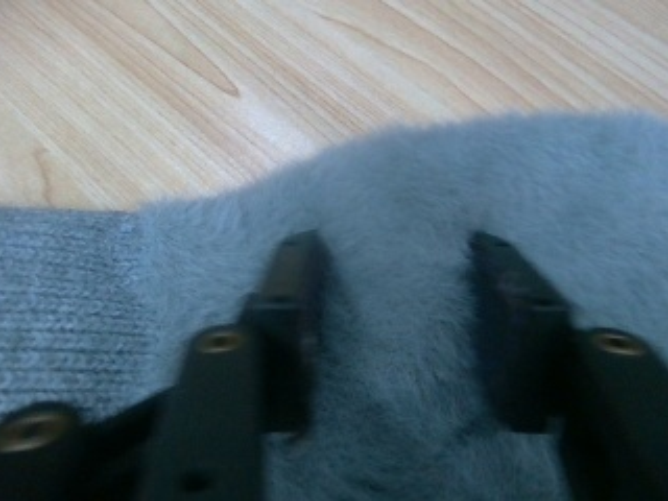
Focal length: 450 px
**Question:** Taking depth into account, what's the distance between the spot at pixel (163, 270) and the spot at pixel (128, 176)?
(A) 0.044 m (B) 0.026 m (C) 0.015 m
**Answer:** (A) 0.044 m

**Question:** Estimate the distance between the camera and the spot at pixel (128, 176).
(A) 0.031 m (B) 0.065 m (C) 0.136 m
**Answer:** (C) 0.136 m

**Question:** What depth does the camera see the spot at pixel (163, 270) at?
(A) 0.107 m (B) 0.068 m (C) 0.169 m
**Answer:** (A) 0.107 m

